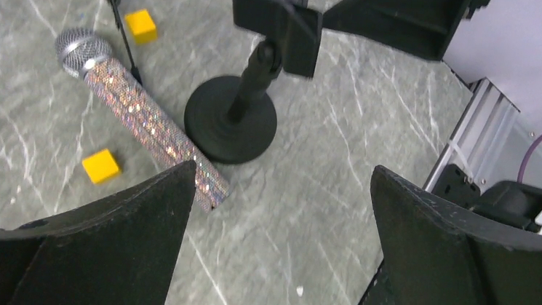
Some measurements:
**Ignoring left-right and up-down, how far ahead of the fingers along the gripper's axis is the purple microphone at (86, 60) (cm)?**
16cm

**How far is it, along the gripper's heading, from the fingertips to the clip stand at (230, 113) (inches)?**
6in

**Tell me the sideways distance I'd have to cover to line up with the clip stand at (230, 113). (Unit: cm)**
Left: 7cm

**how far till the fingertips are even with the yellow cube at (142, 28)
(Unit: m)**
0.23m

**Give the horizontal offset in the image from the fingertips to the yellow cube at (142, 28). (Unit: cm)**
Left: 17cm

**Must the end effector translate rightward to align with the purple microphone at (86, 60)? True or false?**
False

